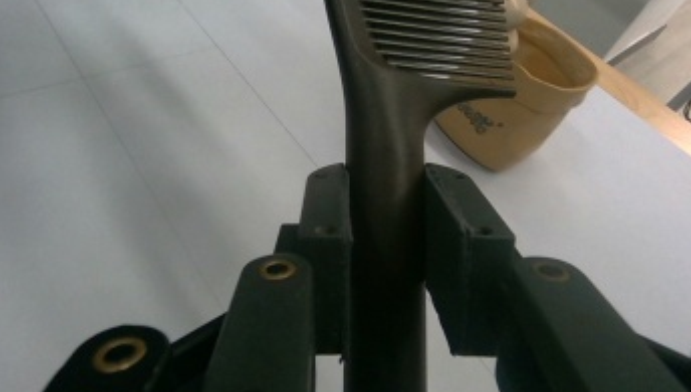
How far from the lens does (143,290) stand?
0.664 ft

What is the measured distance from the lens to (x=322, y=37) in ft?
1.162

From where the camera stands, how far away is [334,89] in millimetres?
319

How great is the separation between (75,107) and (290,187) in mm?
136

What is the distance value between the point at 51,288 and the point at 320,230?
179mm

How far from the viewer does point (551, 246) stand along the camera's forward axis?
275mm

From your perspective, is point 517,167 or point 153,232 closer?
point 153,232

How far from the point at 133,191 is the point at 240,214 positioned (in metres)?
0.057

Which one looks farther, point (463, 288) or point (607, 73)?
point (607, 73)

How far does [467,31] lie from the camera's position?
0.305 ft

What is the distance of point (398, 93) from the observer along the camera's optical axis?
3.50 inches

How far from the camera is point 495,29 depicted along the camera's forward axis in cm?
9.5

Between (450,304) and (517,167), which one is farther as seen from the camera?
(517,167)

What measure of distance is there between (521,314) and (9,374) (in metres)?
0.198

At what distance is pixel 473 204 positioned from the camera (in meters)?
0.081

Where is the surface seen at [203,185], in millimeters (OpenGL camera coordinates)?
(-79, 6, -243)

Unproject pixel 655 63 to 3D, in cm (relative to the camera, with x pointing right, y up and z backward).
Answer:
(133.6, 57.1, -184.8)

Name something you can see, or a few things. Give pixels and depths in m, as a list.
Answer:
- comb (422,31): 0.091 m
